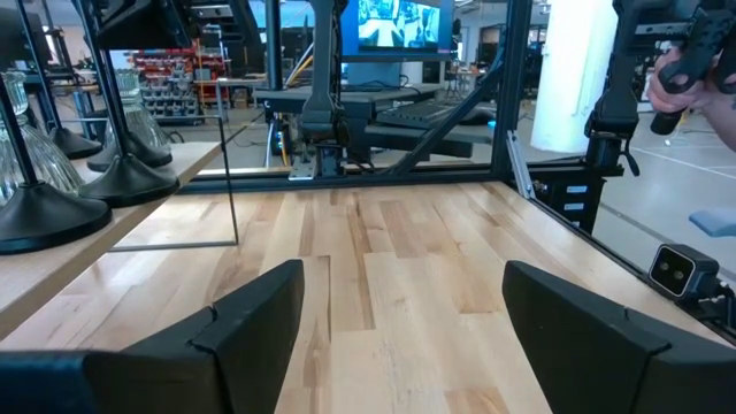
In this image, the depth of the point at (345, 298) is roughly 33.6 cm.
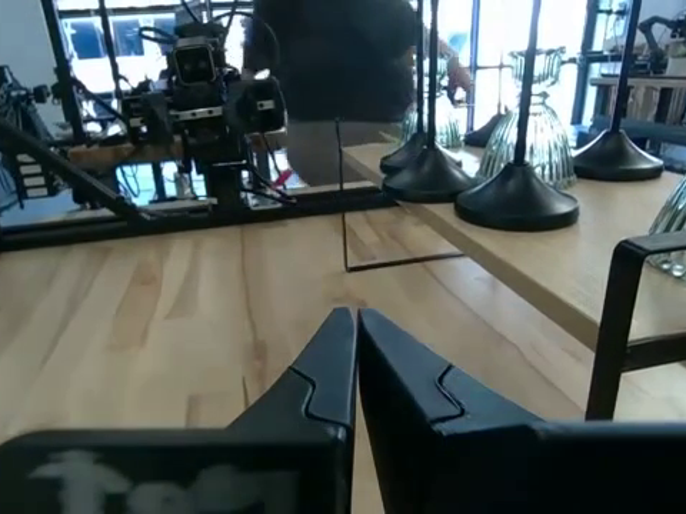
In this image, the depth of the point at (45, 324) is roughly 46.8 cm.
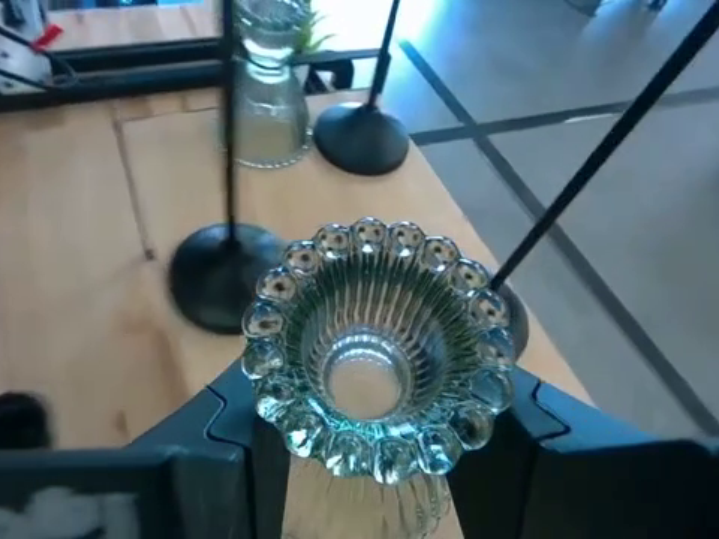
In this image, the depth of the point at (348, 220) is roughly 30.9 cm.
